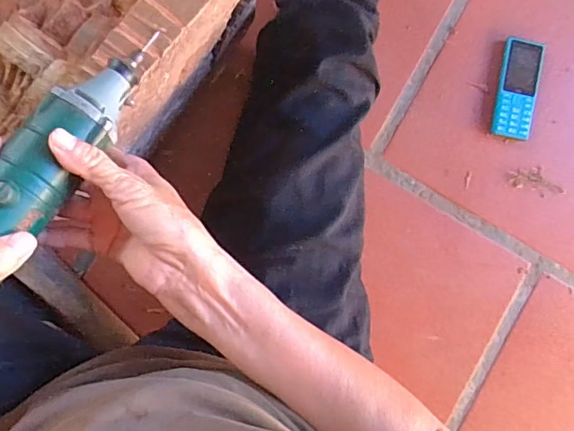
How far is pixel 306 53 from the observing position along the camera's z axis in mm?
481

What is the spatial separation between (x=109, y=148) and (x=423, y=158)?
1.400 feet

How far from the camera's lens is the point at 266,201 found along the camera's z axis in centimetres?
46.6

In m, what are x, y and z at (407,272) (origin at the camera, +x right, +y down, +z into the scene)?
(0.159, 0.075, 0.652)

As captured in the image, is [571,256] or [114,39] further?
[571,256]

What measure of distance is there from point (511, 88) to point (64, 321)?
24.38 inches

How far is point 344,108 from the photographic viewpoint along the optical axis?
0.482m

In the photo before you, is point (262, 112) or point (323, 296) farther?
point (262, 112)

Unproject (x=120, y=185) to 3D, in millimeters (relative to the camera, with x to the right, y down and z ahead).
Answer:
(-108, -19, 322)

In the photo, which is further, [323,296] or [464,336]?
[464,336]

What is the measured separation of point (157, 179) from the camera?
1.157 feet

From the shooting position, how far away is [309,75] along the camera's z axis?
0.475m

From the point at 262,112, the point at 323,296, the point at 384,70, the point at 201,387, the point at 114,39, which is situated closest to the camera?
the point at 201,387

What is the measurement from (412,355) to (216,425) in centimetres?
40.9

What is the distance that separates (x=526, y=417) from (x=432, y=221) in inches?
12.26

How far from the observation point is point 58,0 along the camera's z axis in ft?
1.279

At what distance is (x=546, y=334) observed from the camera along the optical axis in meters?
0.687

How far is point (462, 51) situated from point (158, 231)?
1.658ft

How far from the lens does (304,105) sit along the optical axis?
474mm

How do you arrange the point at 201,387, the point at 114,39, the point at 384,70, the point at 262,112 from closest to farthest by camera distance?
the point at 201,387 → the point at 114,39 → the point at 262,112 → the point at 384,70

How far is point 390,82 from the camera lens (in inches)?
25.25

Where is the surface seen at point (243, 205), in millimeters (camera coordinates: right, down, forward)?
(-42, -10, 481)

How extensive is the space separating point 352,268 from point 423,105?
287mm
